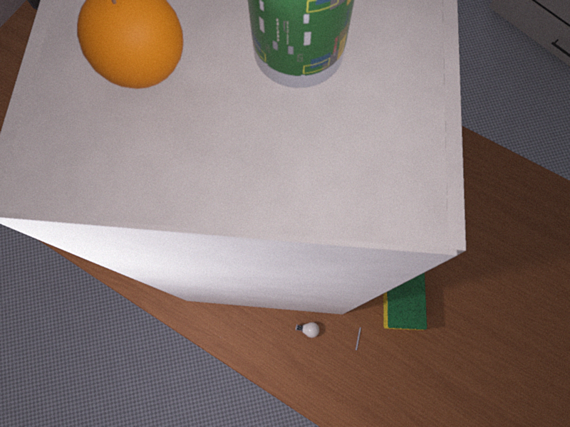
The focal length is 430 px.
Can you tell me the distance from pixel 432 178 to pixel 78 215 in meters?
0.241

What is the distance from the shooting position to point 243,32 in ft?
1.085

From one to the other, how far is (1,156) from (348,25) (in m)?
0.254

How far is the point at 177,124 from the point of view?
309mm

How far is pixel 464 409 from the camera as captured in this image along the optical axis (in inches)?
32.03

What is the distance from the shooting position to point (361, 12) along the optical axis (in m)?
0.335

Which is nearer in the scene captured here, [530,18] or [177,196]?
[177,196]

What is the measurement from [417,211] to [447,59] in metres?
0.122

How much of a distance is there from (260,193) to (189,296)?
0.521m

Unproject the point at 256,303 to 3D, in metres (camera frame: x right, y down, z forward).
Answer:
(-0.053, 0.165, 0.791)

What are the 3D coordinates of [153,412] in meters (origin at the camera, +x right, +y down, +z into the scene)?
(-0.473, 0.717, 1.559)

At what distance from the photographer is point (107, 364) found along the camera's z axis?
160.7 cm

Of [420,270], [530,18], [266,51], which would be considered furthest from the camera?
[530,18]

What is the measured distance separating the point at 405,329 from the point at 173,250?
2.022 feet

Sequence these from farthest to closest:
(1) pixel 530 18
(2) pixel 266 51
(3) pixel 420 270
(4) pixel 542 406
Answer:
(1) pixel 530 18, (4) pixel 542 406, (3) pixel 420 270, (2) pixel 266 51

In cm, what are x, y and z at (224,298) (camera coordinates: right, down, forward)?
(-10.5, 14.7, 74.7)

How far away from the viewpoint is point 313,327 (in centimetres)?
83.2

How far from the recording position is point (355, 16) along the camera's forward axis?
334mm

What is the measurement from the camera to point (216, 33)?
0.331 metres

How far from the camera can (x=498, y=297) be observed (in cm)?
87.3

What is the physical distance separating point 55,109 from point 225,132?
0.408 ft

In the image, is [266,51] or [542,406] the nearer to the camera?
[266,51]

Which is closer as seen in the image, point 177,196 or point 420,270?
point 177,196
